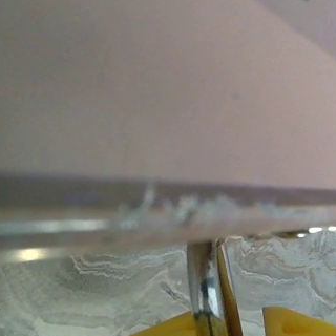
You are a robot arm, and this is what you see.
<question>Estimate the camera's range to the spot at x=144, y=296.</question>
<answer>Approximately 5.4 in.</answer>
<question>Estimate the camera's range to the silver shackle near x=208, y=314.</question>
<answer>Approximately 2.5 in.</answer>
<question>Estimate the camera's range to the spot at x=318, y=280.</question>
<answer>Approximately 8.9 in.</answer>
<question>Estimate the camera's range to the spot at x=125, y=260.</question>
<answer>Approximately 5.2 in.</answer>
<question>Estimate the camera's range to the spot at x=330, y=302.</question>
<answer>Approximately 9.4 in.</answer>
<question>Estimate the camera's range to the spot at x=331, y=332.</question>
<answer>Approximately 2.7 in.</answer>
